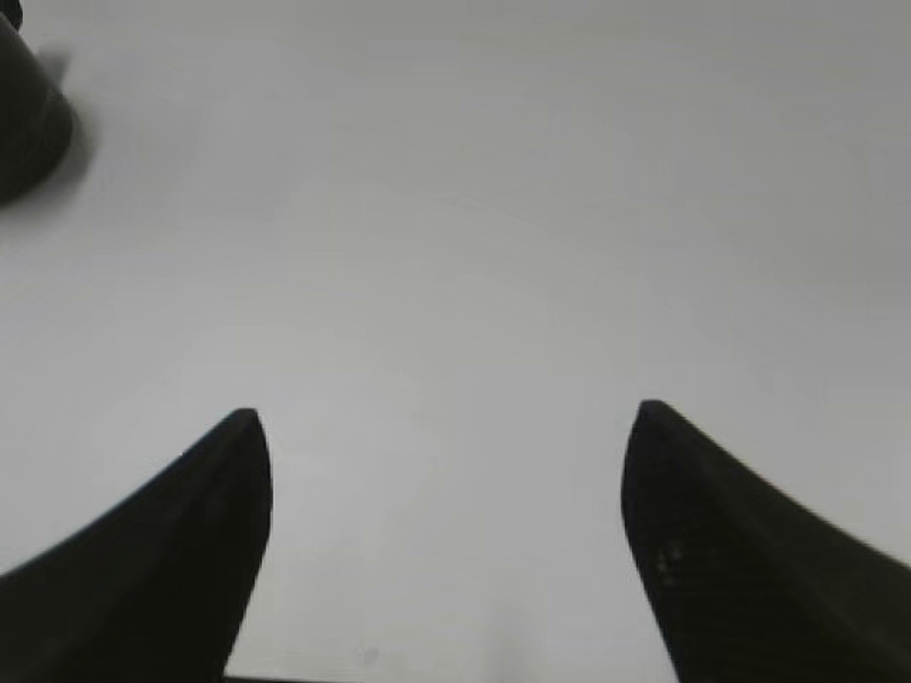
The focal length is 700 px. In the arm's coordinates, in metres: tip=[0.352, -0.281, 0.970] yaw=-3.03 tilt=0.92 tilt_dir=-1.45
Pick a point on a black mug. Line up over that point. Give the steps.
Black mug: pixel (36, 117)
Going straight down, the gripper lands at: (454, 593)
Gap right in the image ≈ -0.204 m
Gap up in the image ≈ 0.221 m
Image right, in the arm's axes = (cos(yaw), sin(yaw)) = (cos(-3.03), sin(-3.03)) = (-0.994, -0.111)
Image up, in the arm's axes = (-sin(yaw), cos(yaw)) = (0.111, -0.994)
Move = gap right × image right + gap up × image up = -0.204 × (-0.994, -0.111) + 0.221 × (0.111, -0.994) = (0.227, -0.197) m
Goal = tip + move = (0.352, -0.281) + (0.227, -0.197) = (0.579, -0.478) m
Distance to move = √(0.227² + (-0.197)²) = 0.301 m
Lined up before moving (within 0.02 m)? 0.301 ≥ 0.02, so no
